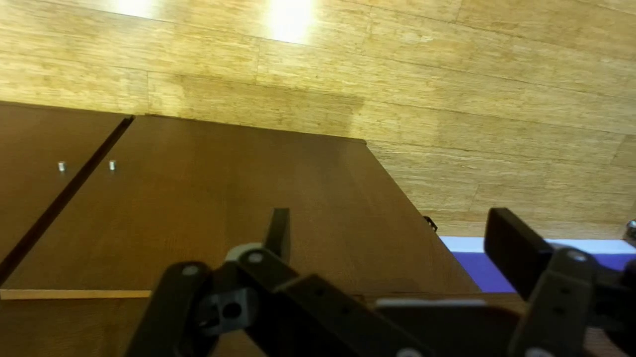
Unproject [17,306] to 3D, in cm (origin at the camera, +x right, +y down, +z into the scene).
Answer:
(-35.9, 15.0, 43.3)

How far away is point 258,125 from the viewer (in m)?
1.136

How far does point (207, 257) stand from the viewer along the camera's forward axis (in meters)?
0.558

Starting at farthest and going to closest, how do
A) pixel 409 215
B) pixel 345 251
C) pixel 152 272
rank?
pixel 409 215, pixel 345 251, pixel 152 272

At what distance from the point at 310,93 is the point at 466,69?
1.700ft

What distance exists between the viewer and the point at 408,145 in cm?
127.2

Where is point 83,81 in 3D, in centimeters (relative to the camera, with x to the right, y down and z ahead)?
(-64.1, -26.9, 98.8)

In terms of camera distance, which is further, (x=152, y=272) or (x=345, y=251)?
(x=345, y=251)

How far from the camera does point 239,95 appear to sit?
1.081m

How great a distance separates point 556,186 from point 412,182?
0.652m

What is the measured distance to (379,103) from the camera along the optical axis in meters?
1.179

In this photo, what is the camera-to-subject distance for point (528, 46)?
3.907ft

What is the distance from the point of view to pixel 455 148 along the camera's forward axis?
51.81 inches

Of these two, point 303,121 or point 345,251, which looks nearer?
point 345,251

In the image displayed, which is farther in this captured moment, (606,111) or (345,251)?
(606,111)

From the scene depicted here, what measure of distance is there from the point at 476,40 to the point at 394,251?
825 millimetres

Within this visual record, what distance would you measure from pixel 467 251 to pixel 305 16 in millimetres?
1152

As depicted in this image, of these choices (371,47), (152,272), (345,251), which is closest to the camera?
(152,272)

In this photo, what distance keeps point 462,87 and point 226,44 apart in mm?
764

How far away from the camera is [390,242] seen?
691 millimetres

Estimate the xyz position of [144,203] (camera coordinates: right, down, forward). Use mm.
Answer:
(-313, 41, 652)

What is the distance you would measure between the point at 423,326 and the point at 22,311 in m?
0.518

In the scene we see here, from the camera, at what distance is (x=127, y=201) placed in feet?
2.125
